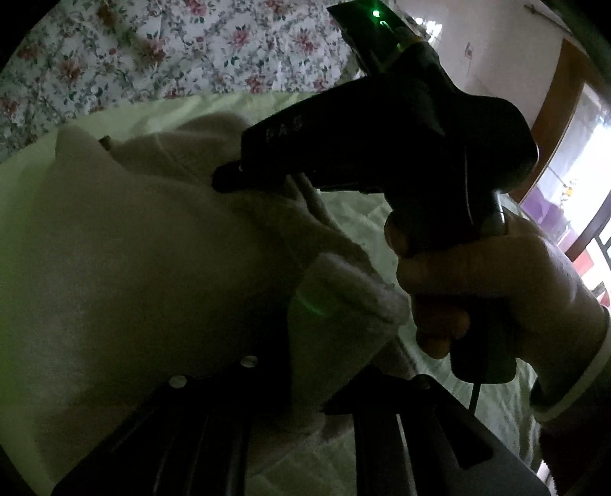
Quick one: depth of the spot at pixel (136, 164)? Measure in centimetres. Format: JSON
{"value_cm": 15.8}
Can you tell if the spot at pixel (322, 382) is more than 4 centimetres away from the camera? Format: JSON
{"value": true}
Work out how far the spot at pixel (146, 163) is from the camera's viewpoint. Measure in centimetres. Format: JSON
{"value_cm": 16.0}
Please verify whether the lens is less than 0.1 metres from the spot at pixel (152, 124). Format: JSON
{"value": false}
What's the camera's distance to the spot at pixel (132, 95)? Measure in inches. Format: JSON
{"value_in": 9.0}
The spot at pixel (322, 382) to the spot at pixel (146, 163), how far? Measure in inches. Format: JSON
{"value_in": 8.2}
